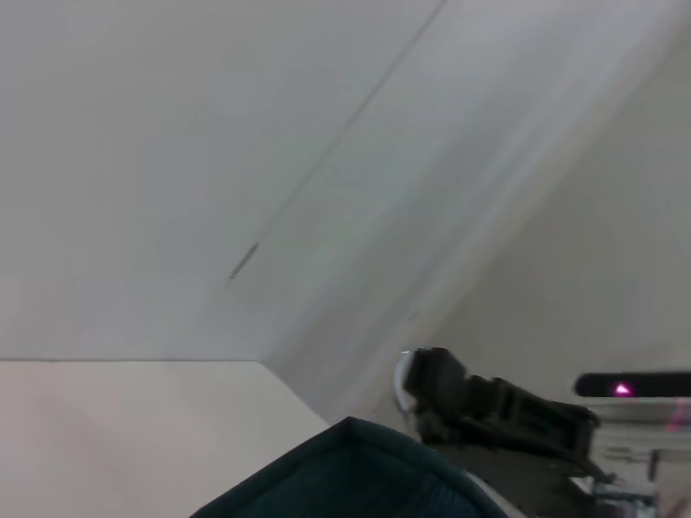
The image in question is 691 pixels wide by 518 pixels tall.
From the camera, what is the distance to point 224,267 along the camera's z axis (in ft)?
2.00

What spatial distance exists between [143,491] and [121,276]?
156 mm

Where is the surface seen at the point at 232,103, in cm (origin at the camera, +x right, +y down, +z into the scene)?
(-7.4, -11.2, 46.2)

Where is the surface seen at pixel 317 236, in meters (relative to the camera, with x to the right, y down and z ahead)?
(-0.023, -0.028, 0.726)

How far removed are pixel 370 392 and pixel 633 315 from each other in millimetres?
686

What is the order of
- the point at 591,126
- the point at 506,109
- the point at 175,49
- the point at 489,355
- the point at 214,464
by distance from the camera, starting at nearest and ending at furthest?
the point at 175,49 → the point at 214,464 → the point at 506,109 → the point at 591,126 → the point at 489,355

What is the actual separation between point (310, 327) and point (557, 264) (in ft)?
3.28

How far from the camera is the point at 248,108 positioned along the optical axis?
0.48 meters

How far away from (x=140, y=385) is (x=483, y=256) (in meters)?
1.10

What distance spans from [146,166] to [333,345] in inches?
26.00

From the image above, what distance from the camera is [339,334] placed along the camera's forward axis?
1.04 m

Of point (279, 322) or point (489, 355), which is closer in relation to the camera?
point (279, 322)

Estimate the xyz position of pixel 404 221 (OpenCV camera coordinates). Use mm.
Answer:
(93, -57, 925)

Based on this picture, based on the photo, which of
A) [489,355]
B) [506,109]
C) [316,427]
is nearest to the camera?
[316,427]

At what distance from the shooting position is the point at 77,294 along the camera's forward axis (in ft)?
1.55

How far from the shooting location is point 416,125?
0.73 meters

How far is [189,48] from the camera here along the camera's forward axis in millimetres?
397

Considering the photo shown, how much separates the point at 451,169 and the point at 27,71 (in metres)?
0.69

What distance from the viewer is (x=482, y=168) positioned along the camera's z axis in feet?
3.45

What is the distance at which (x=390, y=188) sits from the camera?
2.612 feet

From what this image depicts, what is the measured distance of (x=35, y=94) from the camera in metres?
0.34

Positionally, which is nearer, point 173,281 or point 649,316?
point 173,281

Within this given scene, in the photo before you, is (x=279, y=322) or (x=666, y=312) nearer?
(x=279, y=322)
